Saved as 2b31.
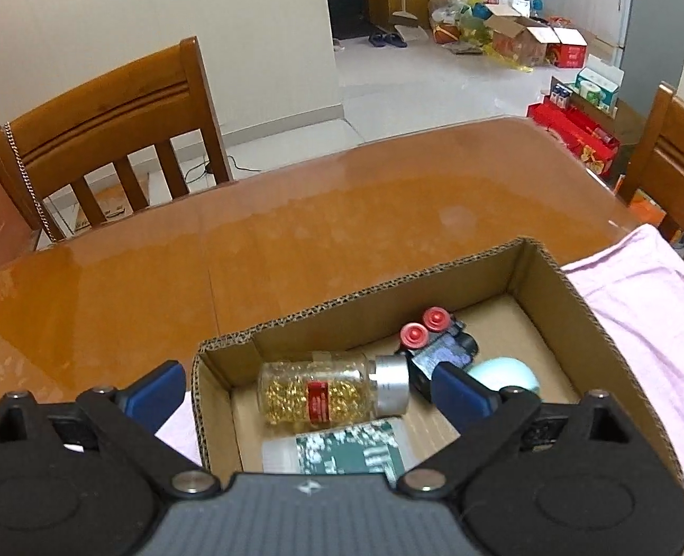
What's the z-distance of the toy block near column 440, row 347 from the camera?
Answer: about 10 inches
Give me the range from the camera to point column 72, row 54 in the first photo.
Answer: about 48 inches
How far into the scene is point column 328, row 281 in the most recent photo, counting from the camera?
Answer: about 14 inches
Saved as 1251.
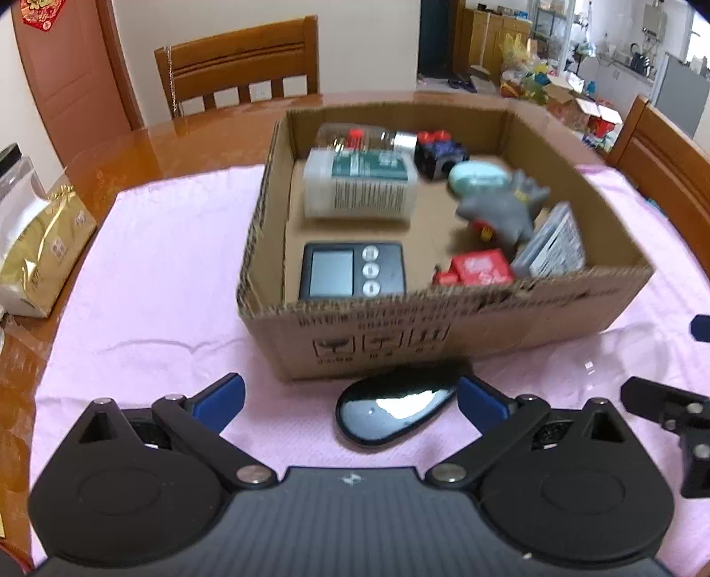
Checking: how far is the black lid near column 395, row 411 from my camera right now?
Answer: about 7 inches
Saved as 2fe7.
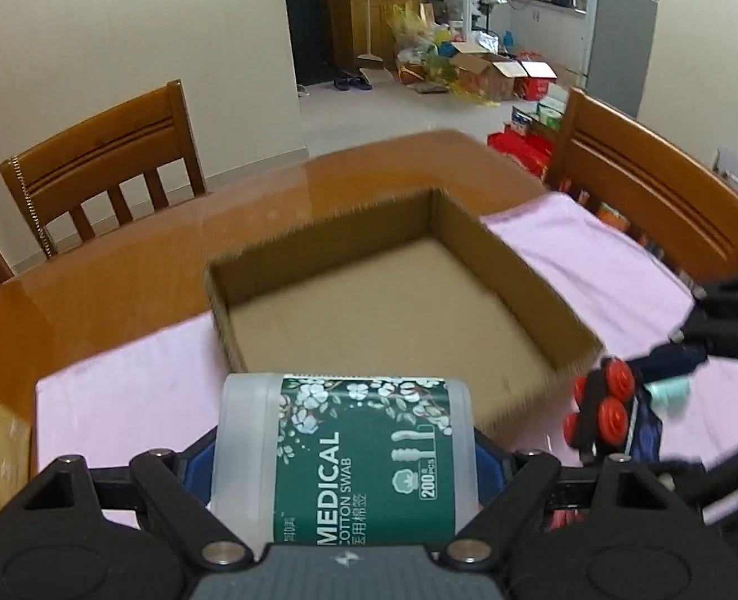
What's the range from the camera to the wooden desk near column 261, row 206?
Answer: about 21 inches
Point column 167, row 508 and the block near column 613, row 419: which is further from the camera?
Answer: the block near column 613, row 419
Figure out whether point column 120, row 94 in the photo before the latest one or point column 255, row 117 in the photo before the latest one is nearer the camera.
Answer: point column 255, row 117 in the photo before the latest one
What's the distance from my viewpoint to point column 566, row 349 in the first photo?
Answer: about 10 inches
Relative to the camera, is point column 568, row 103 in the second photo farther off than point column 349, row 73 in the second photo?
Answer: yes
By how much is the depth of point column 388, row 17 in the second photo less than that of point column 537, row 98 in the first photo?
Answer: 31 inches
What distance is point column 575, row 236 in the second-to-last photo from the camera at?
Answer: about 8 inches
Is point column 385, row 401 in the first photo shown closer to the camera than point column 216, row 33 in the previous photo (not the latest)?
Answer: yes
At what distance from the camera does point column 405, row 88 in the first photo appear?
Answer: about 89 inches
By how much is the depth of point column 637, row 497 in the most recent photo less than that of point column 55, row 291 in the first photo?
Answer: 11 inches
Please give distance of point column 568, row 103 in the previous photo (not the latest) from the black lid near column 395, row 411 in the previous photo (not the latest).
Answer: about 127 inches
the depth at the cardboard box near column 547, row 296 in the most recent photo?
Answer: about 12 inches
